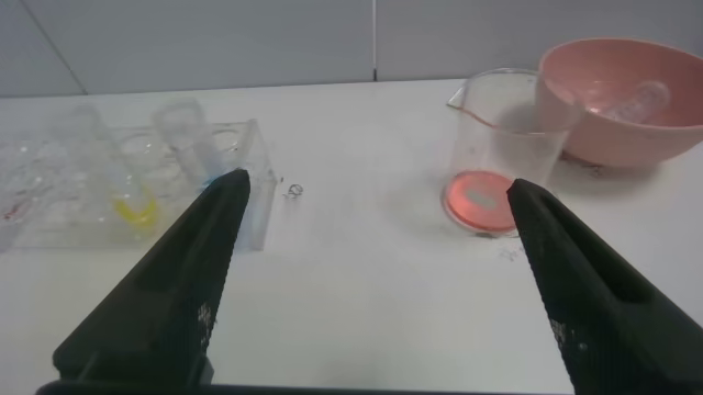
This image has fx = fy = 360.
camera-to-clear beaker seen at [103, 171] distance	262 mm
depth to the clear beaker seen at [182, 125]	225 mm
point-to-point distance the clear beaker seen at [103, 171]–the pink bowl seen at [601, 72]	467 mm
